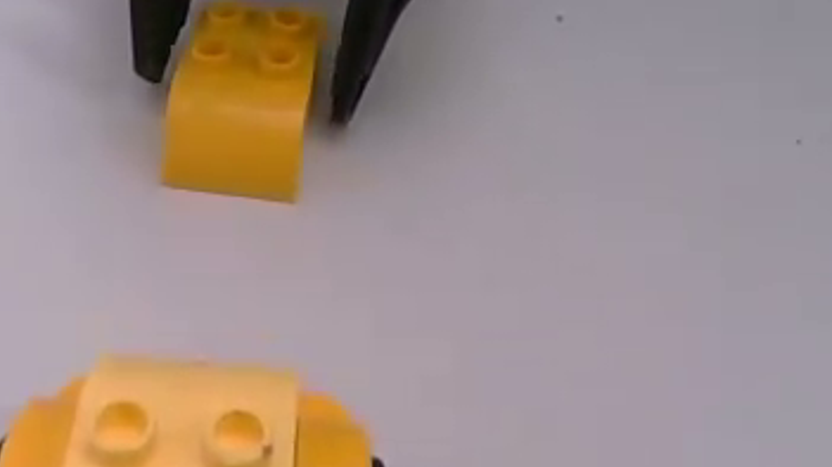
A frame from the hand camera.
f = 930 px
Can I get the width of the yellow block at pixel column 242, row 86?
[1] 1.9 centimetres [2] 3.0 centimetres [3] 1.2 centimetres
2
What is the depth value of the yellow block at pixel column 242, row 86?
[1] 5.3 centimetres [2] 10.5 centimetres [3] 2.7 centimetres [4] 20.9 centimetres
4
